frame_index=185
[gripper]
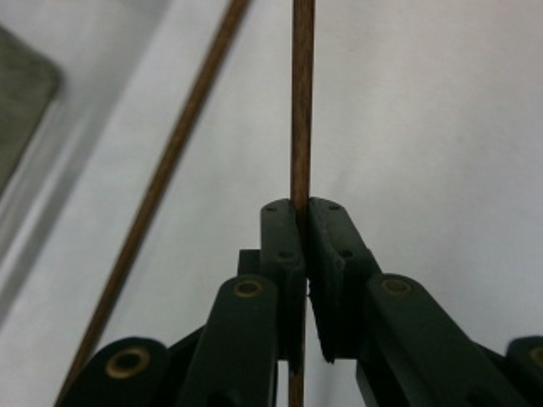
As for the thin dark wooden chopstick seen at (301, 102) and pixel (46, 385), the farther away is pixel (46, 385).
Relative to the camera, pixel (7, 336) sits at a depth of 0.154 meters.
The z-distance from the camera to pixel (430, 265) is 0.146 meters.
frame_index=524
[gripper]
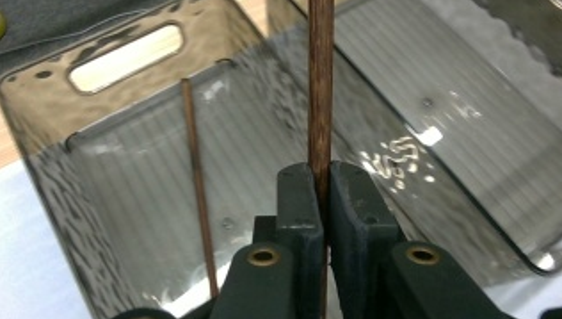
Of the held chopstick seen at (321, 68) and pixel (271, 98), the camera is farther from pixel (271, 98).
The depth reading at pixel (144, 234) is 0.266 meters.
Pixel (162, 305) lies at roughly 0.245 meters from the camera.
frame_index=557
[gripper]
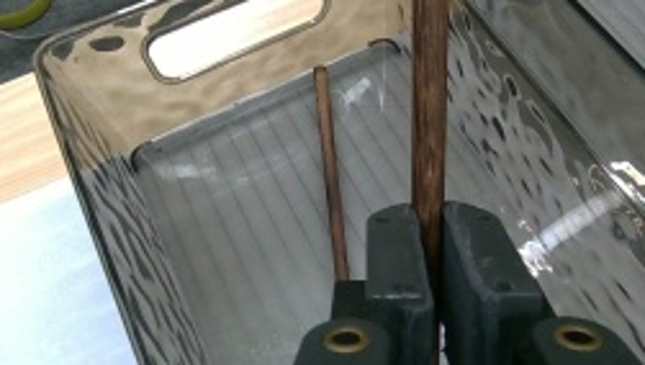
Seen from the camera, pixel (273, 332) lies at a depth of 0.233 meters.
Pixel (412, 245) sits 0.087 meters from the camera.
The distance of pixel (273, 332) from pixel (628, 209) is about 0.145 meters.
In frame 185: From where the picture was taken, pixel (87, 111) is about 0.156 meters away.
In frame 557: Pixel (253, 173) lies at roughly 0.272 meters from the camera.
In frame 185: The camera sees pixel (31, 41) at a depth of 0.157 meters.
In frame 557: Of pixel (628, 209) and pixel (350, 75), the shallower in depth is pixel (628, 209).
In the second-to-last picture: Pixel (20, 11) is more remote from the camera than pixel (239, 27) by 1.031 meters.
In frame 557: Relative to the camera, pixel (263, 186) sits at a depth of 0.267 meters.
